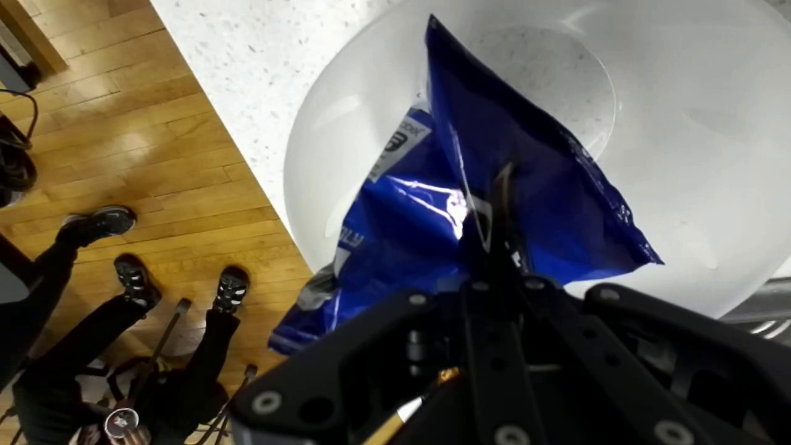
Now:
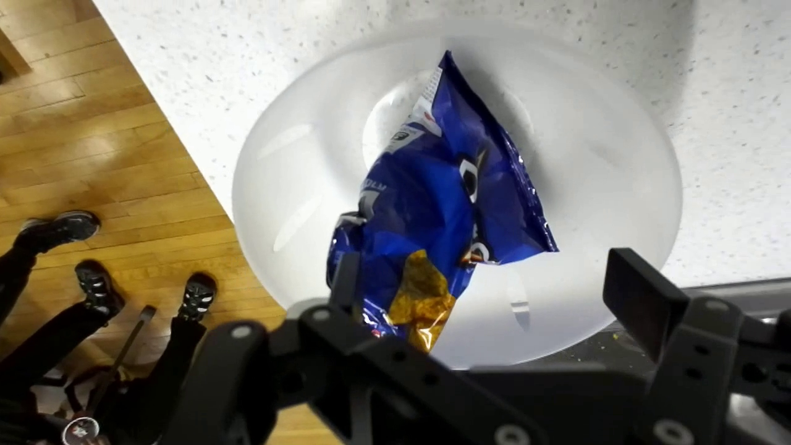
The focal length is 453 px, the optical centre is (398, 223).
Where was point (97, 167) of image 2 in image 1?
[133, 162]
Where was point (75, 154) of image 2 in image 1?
[112, 150]
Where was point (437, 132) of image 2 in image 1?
moved
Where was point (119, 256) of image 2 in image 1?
[155, 249]
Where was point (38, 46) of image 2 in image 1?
[74, 42]
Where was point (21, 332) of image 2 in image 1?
[65, 324]
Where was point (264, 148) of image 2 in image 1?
[320, 116]
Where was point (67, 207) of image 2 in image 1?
[105, 202]
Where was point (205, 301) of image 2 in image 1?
[238, 294]
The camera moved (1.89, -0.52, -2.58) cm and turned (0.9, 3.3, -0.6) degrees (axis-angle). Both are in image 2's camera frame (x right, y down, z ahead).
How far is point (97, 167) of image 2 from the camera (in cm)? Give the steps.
Same point in image 1: (133, 162)
Lens distortion: small
With the camera's turn undone = (133, 162) rotated by (-0.9, -3.3, 0.6) degrees = (98, 164)
Disparity in y = 164 - 167 = -3 px, too small to triangulate
Depth by eye: about 145.3 cm
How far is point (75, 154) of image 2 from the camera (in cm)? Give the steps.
Same point in image 1: (112, 150)
Lens distortion: small
With the camera's turn undone = (112, 150) rotated by (-0.9, -3.3, 0.6) degrees = (76, 151)
Disparity in y = 151 - 154 = -3 px, too small to triangulate
Depth by eye: about 142.7 cm
